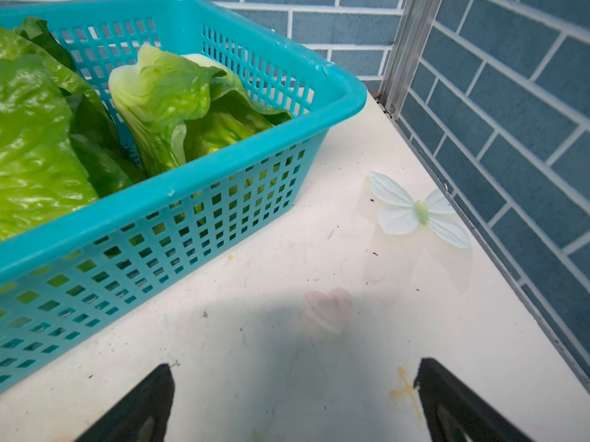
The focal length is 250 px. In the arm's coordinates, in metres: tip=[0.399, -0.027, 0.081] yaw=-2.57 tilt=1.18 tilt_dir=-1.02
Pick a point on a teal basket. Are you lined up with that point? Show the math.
Teal basket: pixel (27, 297)
Going straight down, the gripper lands at: (286, 401)
Gap right in the picture ≈ -0.111 m
Gap up in the picture ≈ 0.023 m
Picture right, in the arm's axes = (cos(yaw), sin(yaw)) = (cos(-2.57), sin(-2.57)) = (-0.841, -0.541)
Picture up, in the arm's axes = (-sin(yaw), cos(yaw)) = (0.541, -0.841)
Move = gap right × picture right + gap up × picture up = -0.111 × (-0.841, -0.541) + 0.023 × (0.541, -0.841) = (0.106, 0.041) m
New position = tip + move = (0.399, -0.027) + (0.106, 0.041) = (0.505, 0.014) m
Length of the move = √(0.106² + 0.041²) = 0.114 m
Lined up (within 0.02 m)? 0.114 ≥ 0.02, so no
